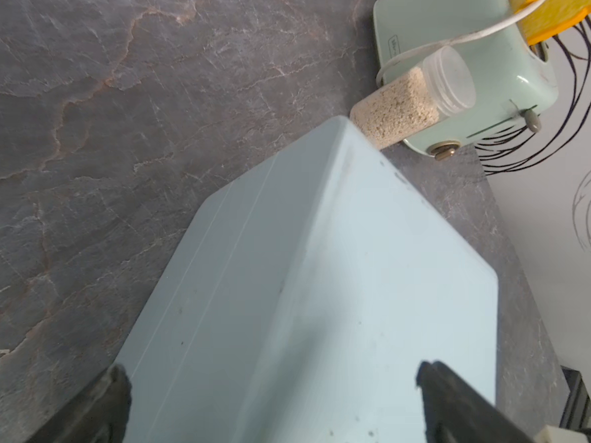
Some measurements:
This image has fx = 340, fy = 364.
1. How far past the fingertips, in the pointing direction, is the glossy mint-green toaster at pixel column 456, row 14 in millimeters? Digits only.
359
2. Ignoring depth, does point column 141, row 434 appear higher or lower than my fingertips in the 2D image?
lower
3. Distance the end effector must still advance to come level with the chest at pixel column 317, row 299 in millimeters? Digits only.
22
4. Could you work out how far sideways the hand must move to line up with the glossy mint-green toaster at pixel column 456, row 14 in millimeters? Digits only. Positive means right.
208
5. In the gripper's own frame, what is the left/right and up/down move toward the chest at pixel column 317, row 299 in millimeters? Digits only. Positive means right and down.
14, -6
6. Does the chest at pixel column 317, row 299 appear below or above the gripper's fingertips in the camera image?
above
